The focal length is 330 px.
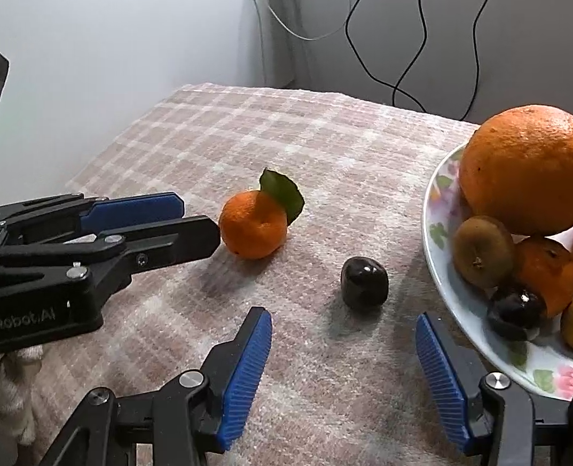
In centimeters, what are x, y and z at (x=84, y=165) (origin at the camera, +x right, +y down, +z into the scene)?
(-26.2, -8.4, 35.8)

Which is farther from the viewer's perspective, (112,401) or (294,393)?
(294,393)

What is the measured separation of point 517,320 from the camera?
0.092 m

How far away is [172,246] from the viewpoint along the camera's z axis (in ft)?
0.417

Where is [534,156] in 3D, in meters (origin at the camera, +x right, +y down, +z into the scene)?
(0.093, -0.030, 0.096)

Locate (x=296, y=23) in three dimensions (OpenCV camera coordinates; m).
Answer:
(0.004, -0.406, 0.550)

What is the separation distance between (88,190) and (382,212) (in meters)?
0.284

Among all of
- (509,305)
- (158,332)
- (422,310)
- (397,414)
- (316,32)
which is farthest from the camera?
(316,32)

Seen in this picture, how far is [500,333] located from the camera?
3.88 inches

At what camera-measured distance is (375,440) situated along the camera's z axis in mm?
111

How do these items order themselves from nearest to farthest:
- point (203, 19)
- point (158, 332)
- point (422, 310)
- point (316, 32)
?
point (422, 310) → point (158, 332) → point (203, 19) → point (316, 32)

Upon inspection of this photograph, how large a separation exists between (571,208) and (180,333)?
0.641 ft

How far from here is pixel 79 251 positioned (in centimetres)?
9.9

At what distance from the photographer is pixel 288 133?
0.882ft

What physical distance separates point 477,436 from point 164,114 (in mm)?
410

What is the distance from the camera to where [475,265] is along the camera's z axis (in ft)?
0.354

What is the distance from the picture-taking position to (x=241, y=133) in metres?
0.286

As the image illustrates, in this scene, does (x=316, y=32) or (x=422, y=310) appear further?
(x=316, y=32)

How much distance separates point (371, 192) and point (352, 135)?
0.228 ft

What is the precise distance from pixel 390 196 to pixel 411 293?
7.1 cm

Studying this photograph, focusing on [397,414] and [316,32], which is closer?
[397,414]

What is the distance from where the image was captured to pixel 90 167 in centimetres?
32.7

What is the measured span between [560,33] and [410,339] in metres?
0.486
